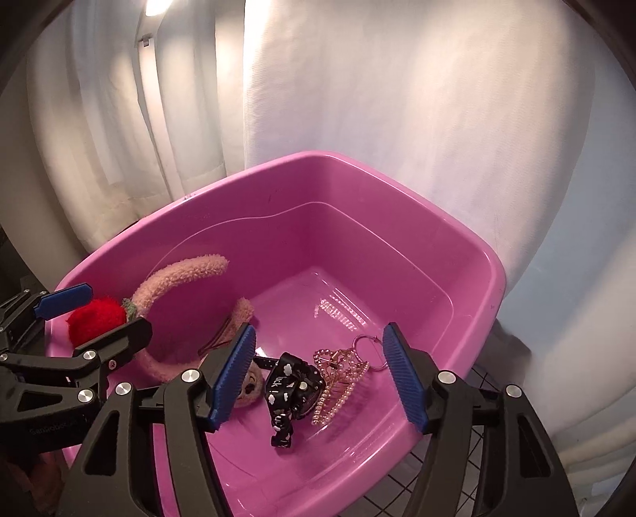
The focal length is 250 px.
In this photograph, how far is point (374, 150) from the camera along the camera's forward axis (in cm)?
26.7

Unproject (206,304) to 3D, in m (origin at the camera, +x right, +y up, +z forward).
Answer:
(-0.139, -0.042, 0.275)

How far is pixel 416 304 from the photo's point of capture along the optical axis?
25.8cm

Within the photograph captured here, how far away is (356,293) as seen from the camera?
1.115 feet

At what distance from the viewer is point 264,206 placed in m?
0.262

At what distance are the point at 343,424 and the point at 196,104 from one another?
57.5 centimetres

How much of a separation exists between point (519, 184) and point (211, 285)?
0.312m

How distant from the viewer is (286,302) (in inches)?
13.65

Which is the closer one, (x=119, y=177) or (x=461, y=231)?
(x=461, y=231)

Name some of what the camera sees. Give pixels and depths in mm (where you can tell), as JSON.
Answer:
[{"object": "black printed strap", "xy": [290, 390], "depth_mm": 214}, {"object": "rose-gold tiara comb", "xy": [338, 378], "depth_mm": 249}, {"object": "ring", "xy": [368, 346]}, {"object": "pink plastic tub", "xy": [398, 186], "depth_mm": 220}, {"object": "fuzzy pink headband", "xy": [179, 278], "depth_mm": 206}]

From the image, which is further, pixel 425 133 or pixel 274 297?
pixel 274 297

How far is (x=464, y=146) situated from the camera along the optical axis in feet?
0.518

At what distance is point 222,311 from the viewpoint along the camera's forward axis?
0.981 ft

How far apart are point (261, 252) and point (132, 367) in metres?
0.213

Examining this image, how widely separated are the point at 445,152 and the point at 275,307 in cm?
28.4

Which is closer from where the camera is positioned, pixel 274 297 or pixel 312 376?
pixel 312 376

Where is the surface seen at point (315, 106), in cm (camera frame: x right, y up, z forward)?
(-0.5, 18.9, 23.7)

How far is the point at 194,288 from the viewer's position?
0.809 feet
